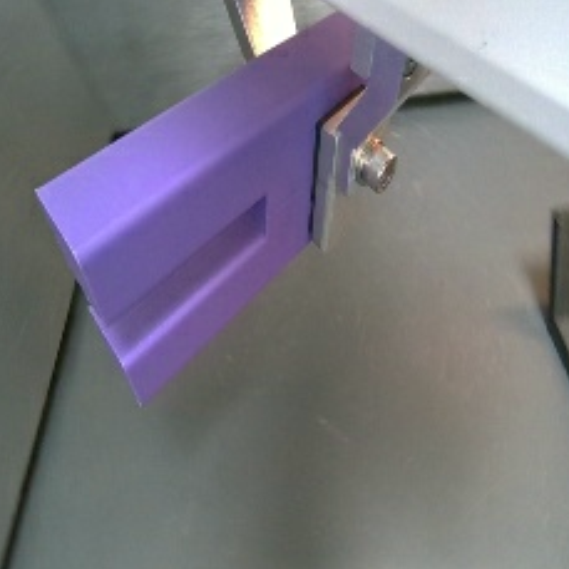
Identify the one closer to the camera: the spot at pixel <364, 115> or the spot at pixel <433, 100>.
The spot at pixel <364, 115>.

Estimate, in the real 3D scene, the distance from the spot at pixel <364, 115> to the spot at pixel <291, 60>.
Around 2.7 cm.

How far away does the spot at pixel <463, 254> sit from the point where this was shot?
Around 22.0 cm.

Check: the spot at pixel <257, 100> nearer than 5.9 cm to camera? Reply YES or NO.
NO.

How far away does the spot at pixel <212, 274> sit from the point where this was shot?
Around 12.7 cm.

